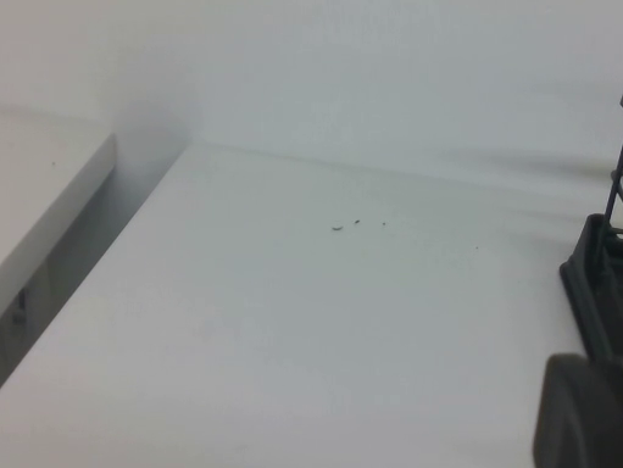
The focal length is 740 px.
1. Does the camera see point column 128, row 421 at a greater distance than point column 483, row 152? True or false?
False
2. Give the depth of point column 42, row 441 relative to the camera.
33.7 centimeters
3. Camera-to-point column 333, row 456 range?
34.6 centimeters
